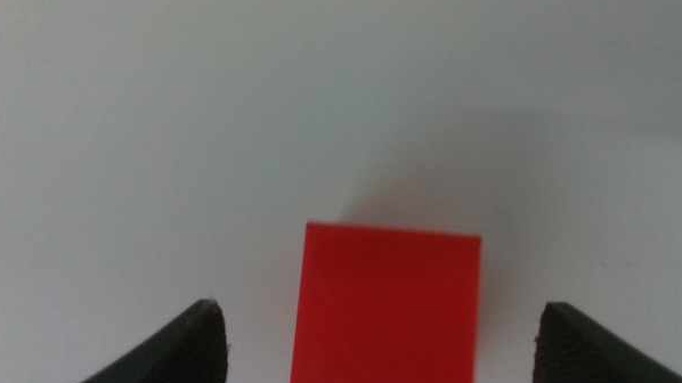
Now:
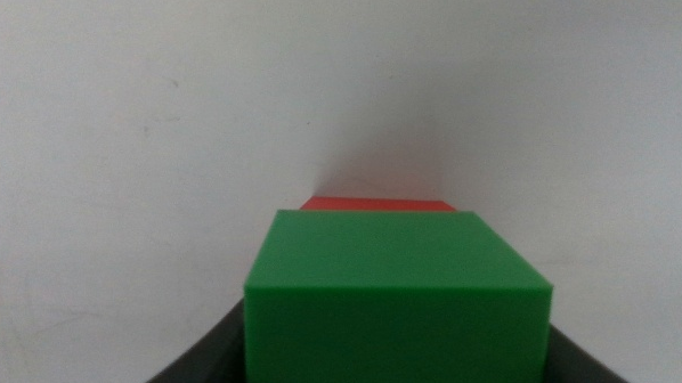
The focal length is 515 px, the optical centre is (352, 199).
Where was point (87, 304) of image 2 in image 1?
out of view
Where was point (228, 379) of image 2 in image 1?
on the gripper
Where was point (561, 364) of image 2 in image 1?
on the gripper
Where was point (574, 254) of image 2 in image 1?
out of view
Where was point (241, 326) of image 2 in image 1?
on the gripper
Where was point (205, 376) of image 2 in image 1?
on the gripper
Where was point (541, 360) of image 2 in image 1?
on the gripper
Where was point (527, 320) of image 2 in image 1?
on the gripper
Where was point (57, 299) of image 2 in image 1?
out of view
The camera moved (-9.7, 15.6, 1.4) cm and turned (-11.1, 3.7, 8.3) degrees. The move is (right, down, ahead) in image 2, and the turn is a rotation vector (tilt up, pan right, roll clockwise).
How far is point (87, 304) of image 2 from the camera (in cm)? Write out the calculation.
In image 1: out of view, so can't triangulate
Depth ≈ 19.8 cm
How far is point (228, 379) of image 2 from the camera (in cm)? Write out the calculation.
In image 1: it moves with the camera, so can't triangulate
Depth ≈ 8.7 cm
